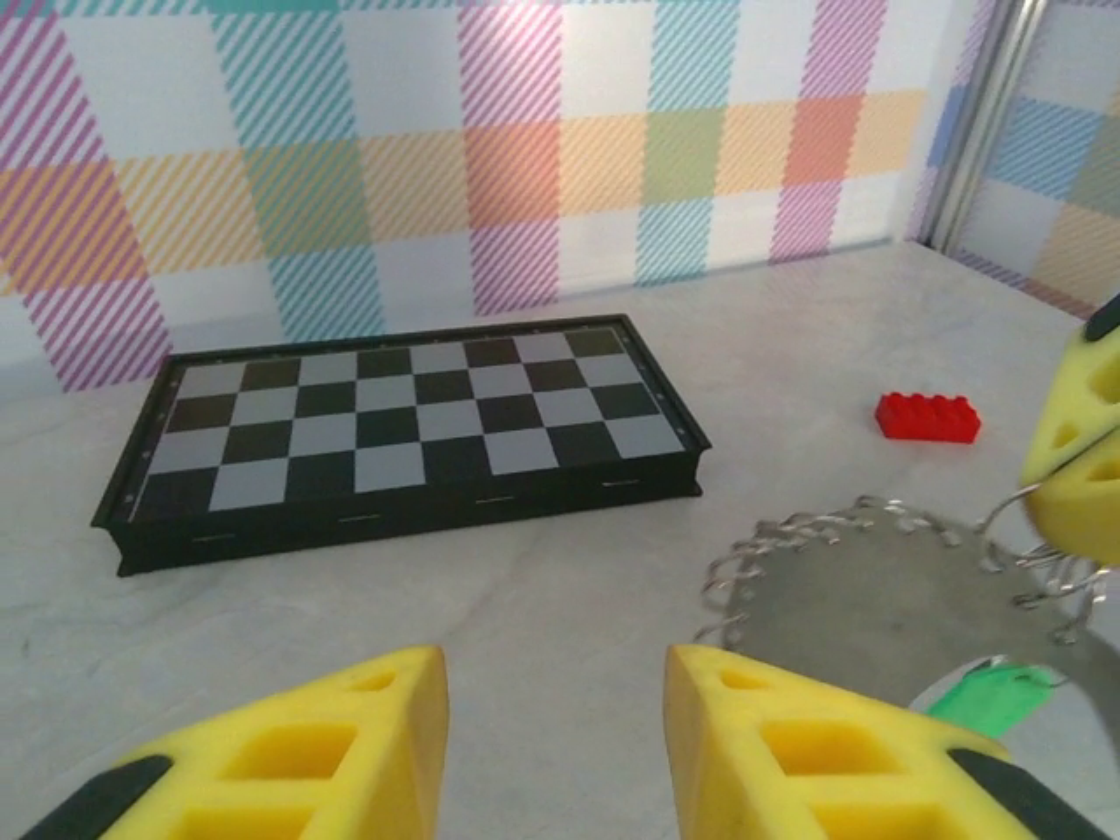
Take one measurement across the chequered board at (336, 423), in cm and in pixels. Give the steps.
True size: about 32.9 cm
Opposite edges: (155, 445), (655, 385)
Size in pixels = sqrt((655 - 155)^2 + (445 - 385)^2) = 504 px
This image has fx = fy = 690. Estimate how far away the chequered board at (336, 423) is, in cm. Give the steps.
Distance from the camera = focal length * true size / size in pixels = 690 * 32.9 / 504 = 45.0 cm
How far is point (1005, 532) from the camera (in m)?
0.432
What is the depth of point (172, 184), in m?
0.507
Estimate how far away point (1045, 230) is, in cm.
75.7
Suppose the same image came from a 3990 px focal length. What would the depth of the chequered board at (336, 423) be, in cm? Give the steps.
Distance from the camera = focal length * true size / size in pixels = 3990 * 32.9 / 504 = 260.5 cm
